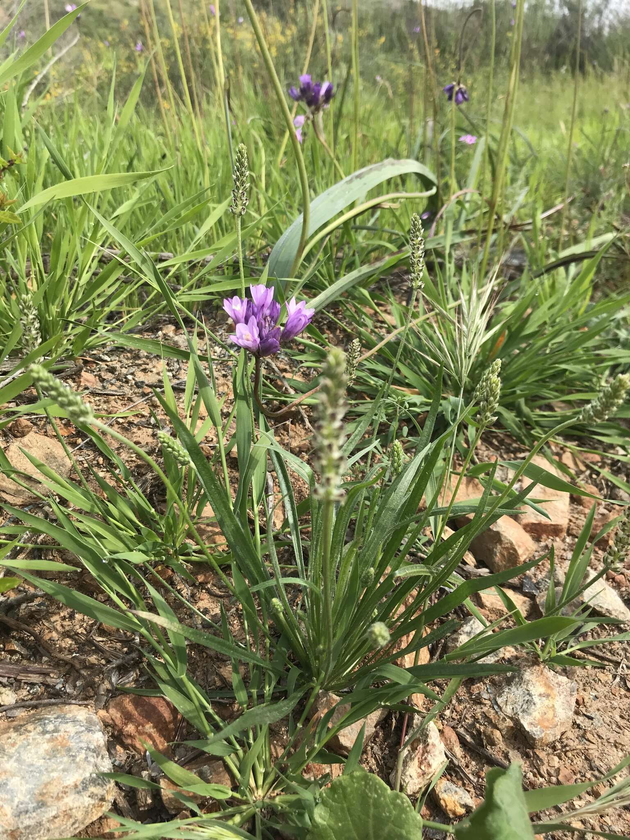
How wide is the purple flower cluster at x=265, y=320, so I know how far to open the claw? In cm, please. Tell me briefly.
Close to 3.9 centimeters.
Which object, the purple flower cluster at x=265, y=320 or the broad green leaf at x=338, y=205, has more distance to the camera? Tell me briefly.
The broad green leaf, I'd say.
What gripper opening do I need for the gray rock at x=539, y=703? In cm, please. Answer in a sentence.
My estimate is 3.8 centimeters.
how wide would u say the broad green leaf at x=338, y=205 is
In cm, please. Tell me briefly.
Something like 1.8 centimeters.
